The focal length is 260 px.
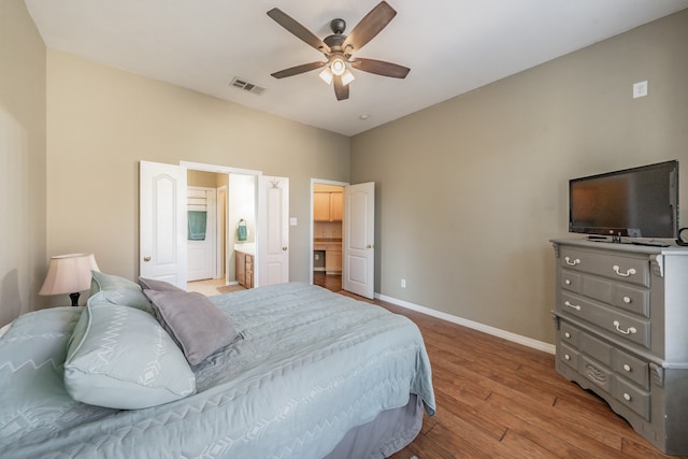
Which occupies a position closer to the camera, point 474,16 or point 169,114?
point 474,16

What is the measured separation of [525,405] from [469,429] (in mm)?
563

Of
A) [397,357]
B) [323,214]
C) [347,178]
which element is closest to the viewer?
[397,357]

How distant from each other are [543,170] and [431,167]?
1348 mm

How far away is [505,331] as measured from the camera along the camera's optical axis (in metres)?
3.01

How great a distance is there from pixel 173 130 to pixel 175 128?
0.04 metres

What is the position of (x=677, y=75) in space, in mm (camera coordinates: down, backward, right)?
(-1198, -2016, 2602)

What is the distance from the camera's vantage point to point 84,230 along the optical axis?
106 inches

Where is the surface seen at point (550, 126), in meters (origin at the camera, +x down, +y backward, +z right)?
(-1.05, -2.64, 2.11)

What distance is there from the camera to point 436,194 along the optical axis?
3.67 m

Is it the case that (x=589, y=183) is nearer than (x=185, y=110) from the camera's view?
Yes

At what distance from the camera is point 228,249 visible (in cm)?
548

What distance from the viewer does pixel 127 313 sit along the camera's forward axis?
3.55ft

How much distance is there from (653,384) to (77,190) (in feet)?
16.2

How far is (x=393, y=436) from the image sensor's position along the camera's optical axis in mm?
1531

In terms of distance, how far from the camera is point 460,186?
340 centimetres

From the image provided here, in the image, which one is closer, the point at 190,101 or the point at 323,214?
the point at 190,101

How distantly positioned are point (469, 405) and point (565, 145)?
8.40 feet

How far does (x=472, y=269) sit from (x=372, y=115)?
2.68 metres

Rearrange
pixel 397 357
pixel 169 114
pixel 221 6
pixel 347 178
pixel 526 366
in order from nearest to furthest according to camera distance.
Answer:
pixel 397 357 → pixel 221 6 → pixel 526 366 → pixel 169 114 → pixel 347 178

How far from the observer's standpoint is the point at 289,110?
3854 mm

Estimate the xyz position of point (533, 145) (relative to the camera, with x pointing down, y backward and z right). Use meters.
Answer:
(-0.90, -2.76, 2.03)

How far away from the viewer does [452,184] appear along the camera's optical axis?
3.49 m
